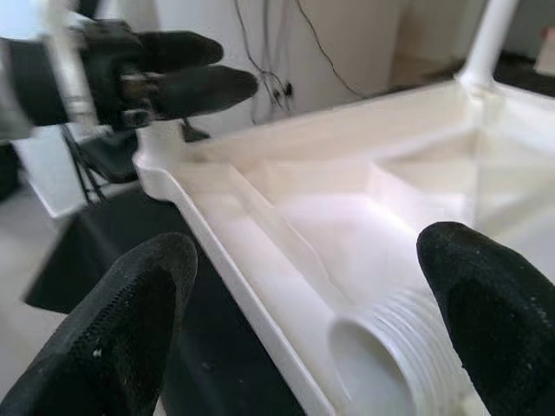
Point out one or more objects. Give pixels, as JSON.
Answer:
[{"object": "empty threaded socket", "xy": [390, 346]}]

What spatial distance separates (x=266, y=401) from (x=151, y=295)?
0.14 m

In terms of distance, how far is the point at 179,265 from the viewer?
3.42 inches

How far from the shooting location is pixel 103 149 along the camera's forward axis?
87.7 centimetres

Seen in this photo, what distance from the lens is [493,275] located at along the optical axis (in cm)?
6.8

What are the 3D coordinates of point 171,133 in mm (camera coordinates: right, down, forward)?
(-102, -69, 339)

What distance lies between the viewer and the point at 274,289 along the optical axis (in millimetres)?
219

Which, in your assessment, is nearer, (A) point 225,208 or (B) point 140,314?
(B) point 140,314

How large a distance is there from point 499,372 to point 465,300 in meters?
0.01

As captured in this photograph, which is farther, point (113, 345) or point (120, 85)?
point (120, 85)

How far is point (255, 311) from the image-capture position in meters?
0.21

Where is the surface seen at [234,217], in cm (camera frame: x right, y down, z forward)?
(-3.4, 1.0, 28.1)

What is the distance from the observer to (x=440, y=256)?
0.283ft

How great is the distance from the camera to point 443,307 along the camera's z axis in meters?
0.09

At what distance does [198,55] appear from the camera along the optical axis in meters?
0.28

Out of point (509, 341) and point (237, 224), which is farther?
point (237, 224)

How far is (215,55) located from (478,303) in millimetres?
281

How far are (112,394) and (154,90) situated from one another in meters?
0.18
